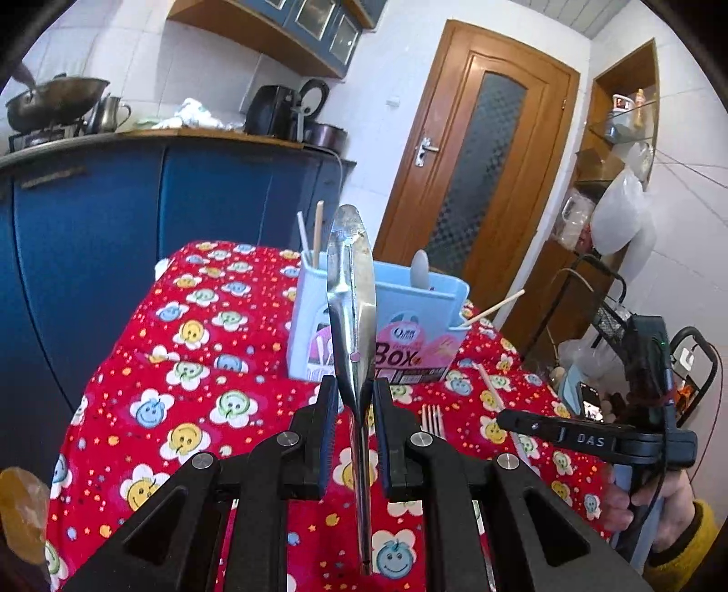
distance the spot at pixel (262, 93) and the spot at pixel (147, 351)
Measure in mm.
I get 1269 millimetres.
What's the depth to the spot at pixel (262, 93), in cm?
Depth: 93.5 centimetres.
